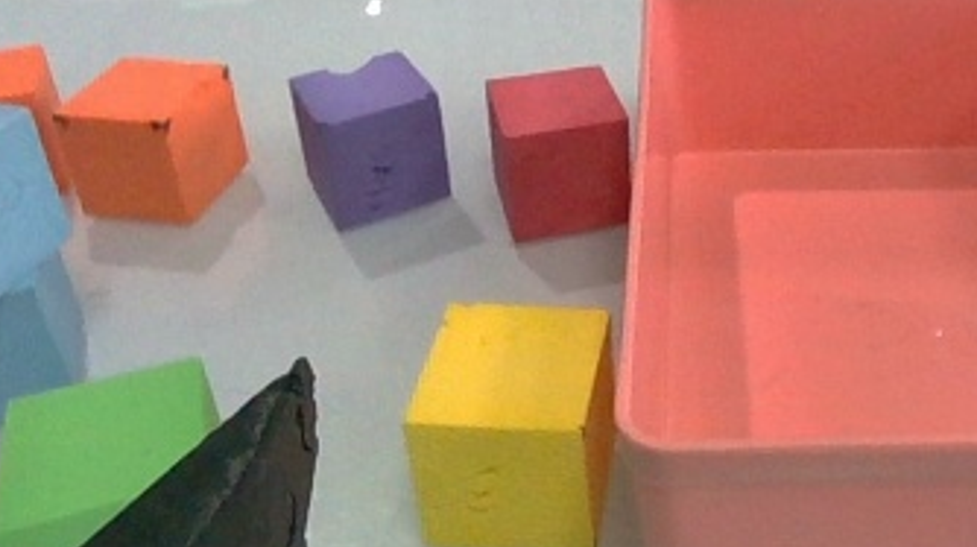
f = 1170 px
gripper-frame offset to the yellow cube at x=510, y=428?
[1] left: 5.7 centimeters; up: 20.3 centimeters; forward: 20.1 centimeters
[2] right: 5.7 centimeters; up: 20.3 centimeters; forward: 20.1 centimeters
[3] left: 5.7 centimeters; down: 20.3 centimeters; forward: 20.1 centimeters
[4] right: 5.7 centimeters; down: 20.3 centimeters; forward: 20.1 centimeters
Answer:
3
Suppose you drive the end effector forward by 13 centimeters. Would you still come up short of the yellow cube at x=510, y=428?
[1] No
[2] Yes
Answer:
2
